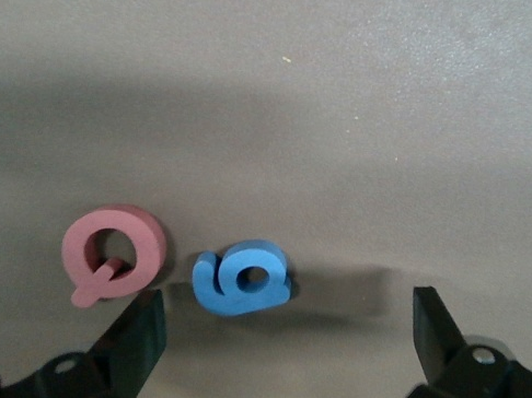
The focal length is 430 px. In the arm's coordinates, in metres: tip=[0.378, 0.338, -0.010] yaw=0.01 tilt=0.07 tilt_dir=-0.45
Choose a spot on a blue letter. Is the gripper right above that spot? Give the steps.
Blue letter: at (240, 279)
Where the gripper would land: (289, 293)
Error right in the image ~ -0.018 m
Error up in the image ~ 0.011 m
Image right, in the arm's axes = (cos(yaw), sin(yaw)) = (cos(0.01), sin(0.01)) = (1.000, 0.010)
Image up, in the arm's axes = (-sin(yaw), cos(yaw)) = (-0.010, 1.000)
Move = error right * image right + error up * image up = -0.018 * (1.000, 0.010) + 0.011 * (-0.010, 1.000) = (-0.018, 0.011) m
New position = tip + move = (0.378, 0.338) + (-0.018, 0.011) = (0.360, 0.349) m
Distance to move = sqrt((-0.018)**2 + 0.011**2) = 0.021 m
Lined up (within 0.02 m)? 0.021 >= 0.02, so no
